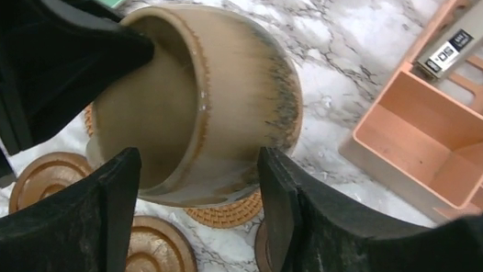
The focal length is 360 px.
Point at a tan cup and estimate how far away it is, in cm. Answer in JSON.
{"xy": [217, 96], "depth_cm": 13.8}
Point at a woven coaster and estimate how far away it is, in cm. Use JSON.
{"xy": [225, 217], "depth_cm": 34.2}
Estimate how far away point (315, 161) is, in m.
0.34
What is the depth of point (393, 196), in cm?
32.3
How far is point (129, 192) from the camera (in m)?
0.13
